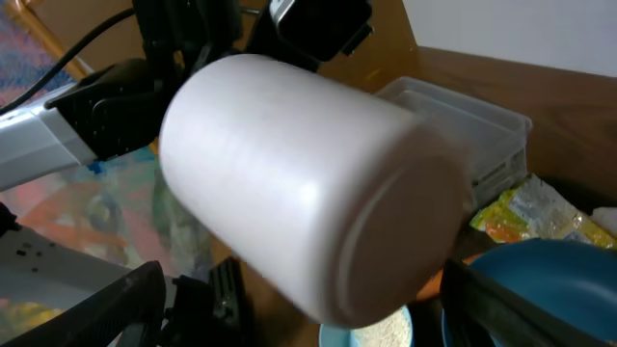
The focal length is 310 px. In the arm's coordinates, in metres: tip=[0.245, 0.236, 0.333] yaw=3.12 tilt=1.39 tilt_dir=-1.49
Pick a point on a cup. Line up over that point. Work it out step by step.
Cup: at (300, 183)
Spot straight below the gripper: (304, 286)
Error right in the picture ≈ 0.020 m
Error up in the picture ≈ -0.003 m
Picture right, in the arm's axes = (cos(yaw), sin(yaw)) = (cos(3.12), sin(3.12)) = (-1.000, 0.022)
Picture up, in the arm's axes = (-sin(yaw), cos(yaw)) = (-0.022, -1.000)
Move = error right · picture right + error up · picture up = 0.020 · (-1.000, 0.022) + (-0.003) · (-0.022, -1.000) = (-0.020, 0.003) m
New position = tip + move = (0.245, 0.236) + (-0.020, 0.003) = (0.225, 0.239) m
Length of the move = √((-0.020)² + 0.003²) = 0.02022 m
Lined up already (within 0.02 m)? 0.02022 ≥ 0.02, so no
